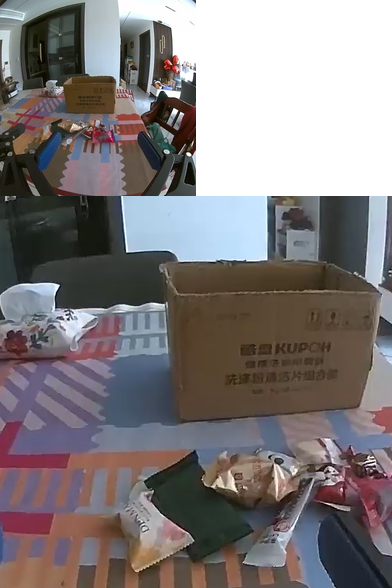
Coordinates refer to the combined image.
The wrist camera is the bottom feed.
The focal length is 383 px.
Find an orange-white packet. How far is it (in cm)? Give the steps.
Position in the image: (150, 531)
Edges: (123, 508), (166, 558)
Apparent size = sqrt((166 - 123)^2 + (558 - 508)^2) = 66 px
Real size ≈ 5.1 cm
Distance = focal length * real size / apparent size = 383 * 5.1 / 66 = 29.6 cm
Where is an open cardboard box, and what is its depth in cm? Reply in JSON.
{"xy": [271, 344], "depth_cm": 38.0}
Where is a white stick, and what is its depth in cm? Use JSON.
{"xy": [281, 531], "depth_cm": 27.0}
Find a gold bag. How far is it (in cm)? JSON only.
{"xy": [253, 481], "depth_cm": 30.0}
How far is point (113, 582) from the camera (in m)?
0.264
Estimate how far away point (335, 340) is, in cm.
37.9
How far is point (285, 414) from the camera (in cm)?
43.5
